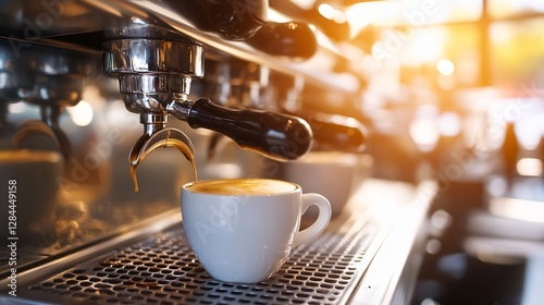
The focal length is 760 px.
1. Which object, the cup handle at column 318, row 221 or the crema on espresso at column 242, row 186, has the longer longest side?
The crema on espresso wins.
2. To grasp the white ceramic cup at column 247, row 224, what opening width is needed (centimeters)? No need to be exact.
It's about 7 centimetres across.
